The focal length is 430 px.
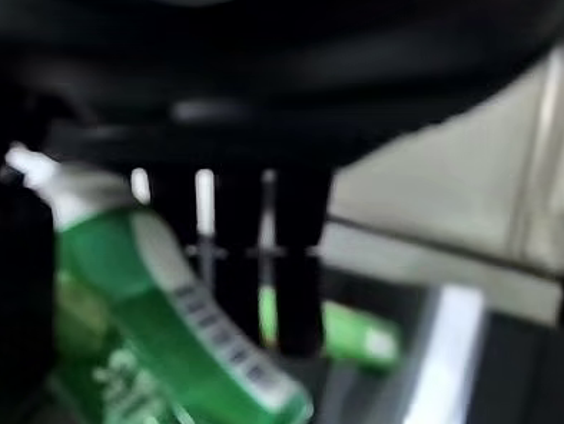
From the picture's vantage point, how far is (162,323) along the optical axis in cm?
8.9

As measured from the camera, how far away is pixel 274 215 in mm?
146

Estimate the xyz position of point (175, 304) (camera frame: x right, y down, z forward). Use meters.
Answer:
(-0.024, 0.020, 0.092)

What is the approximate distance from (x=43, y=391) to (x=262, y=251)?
8.2cm

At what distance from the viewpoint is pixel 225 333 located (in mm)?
99

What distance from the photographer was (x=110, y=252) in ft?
0.30

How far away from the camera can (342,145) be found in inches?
3.08

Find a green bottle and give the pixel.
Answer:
(171, 396)

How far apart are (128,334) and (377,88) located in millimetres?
66

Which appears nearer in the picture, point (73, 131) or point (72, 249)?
point (73, 131)

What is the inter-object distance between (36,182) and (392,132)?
0.08m

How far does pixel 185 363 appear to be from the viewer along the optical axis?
0.09 metres

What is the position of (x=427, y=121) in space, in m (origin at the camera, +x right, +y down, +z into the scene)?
(0.022, -0.014, 0.072)

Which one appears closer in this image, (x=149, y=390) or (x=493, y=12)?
(x=493, y=12)

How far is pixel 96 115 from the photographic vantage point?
0.06m

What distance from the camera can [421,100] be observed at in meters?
0.07

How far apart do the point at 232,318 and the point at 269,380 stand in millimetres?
38
